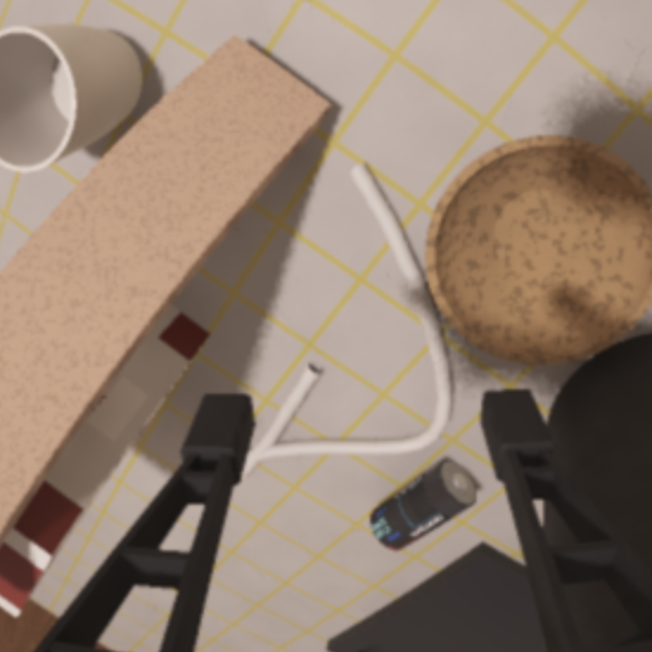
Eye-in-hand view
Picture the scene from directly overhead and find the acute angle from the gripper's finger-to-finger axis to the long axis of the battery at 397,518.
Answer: 48 degrees.
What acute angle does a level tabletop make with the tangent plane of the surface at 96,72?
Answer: 88 degrees.
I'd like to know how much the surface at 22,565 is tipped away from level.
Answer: 0 degrees.
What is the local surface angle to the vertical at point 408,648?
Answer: 85 degrees.
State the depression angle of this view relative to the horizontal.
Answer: 59 degrees.
